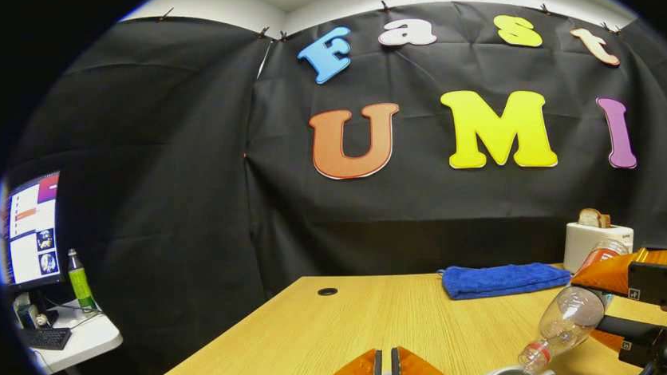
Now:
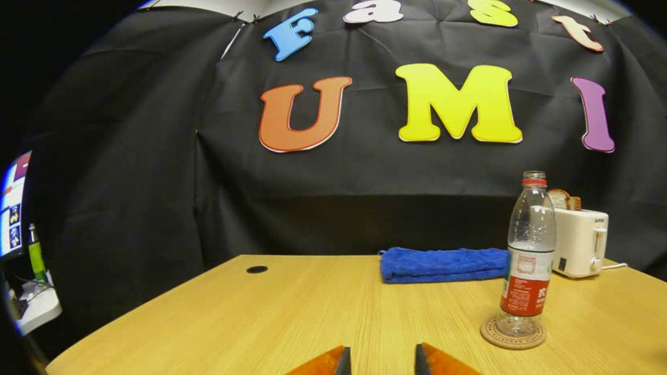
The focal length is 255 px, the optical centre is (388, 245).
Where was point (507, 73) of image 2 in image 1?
[541, 98]
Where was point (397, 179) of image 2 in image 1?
[451, 204]
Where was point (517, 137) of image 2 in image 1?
[553, 161]
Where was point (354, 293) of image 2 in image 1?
[429, 309]
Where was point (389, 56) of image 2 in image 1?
[431, 82]
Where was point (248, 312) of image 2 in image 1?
[342, 333]
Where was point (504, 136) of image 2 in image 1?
[542, 161]
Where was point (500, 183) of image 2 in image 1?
[541, 205]
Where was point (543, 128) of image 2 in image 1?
[575, 150]
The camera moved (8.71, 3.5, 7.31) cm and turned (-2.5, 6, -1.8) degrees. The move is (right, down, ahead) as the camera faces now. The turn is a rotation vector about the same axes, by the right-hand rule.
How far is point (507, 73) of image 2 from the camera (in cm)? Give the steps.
In image 1: (541, 98)
Lens distortion: too large to triangulate
Estimated depth ~ 53.9 cm
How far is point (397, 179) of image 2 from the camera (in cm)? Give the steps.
In image 1: (451, 204)
Lens distortion: too large to triangulate
Estimated depth ~ 64.7 cm
